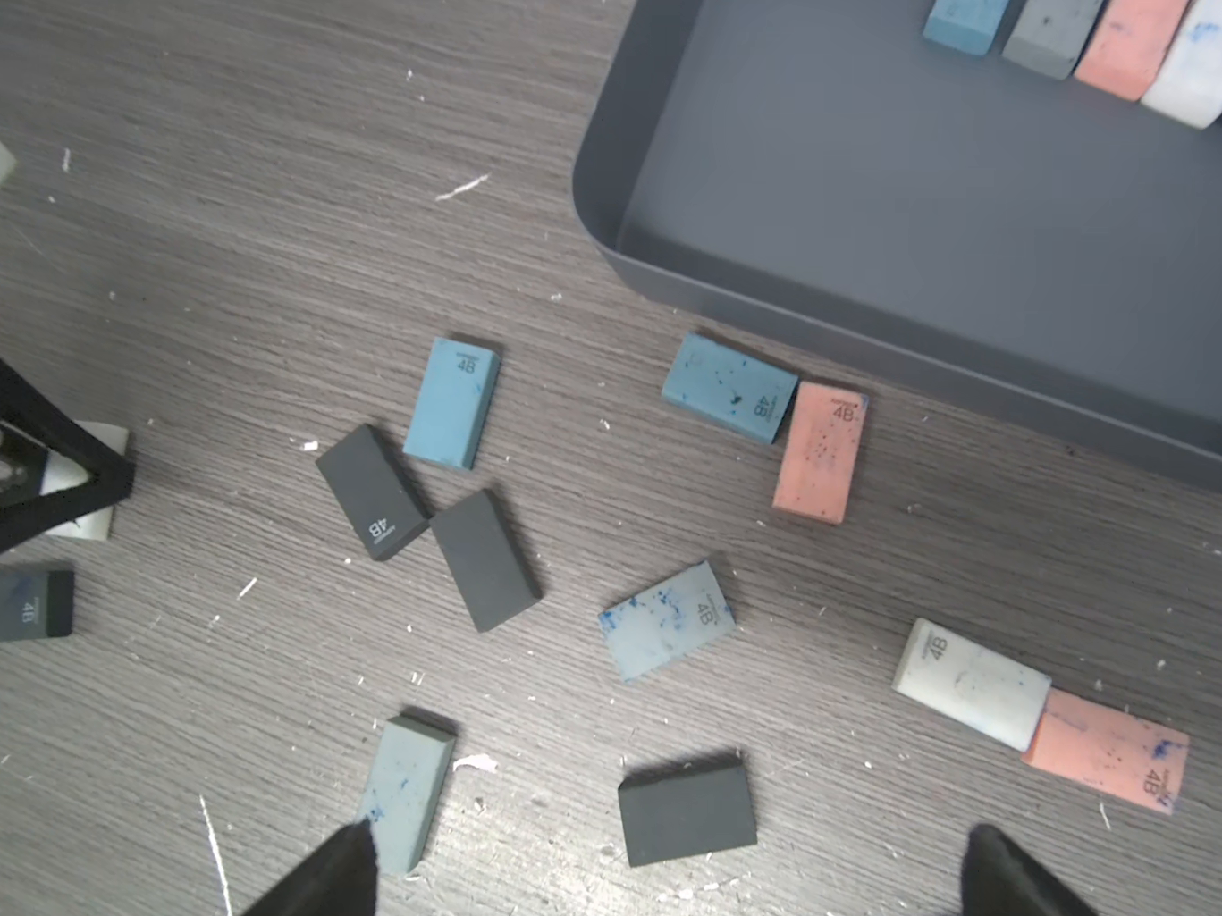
**Question:** If the blue eraser located at (443, 436) were packed so it is in the same image column as the black eraser located at (687, 812), would that mean pushing it right?
A) no B) yes
**Answer:** B

**Question:** In this frame rotated by 180 degrees, is the dark grey eraser located at (383, 508) to the left or right of the black eraser located at (687, 812)?
A) left B) right
**Answer:** B

**Question:** If this photo were flipped left-to-right, on which side would the dark grey eraser located at (383, 508) appear, left or right?
A) right B) left
**Answer:** A

**Question:** Turn the image a quarter turn counterclockwise. Which of the dark grey eraser located at (383, 508) or the black eraser located at (687, 812) would then be further right?
A) the dark grey eraser B) the black eraser
**Answer:** B

